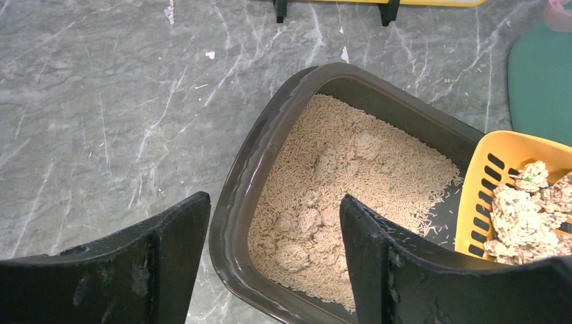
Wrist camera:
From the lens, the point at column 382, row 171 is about 354 mm away.
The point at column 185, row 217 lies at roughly 113 mm from the camera.
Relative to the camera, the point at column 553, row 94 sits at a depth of 344 mm.
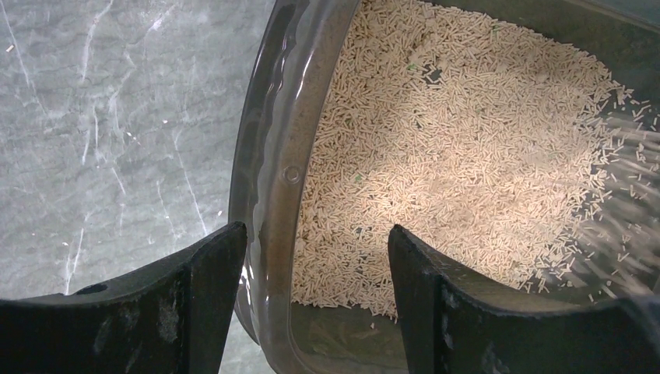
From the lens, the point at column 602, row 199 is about 272 mm away.
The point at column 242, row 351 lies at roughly 276 mm from the camera.
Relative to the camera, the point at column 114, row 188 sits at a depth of 241 mm.
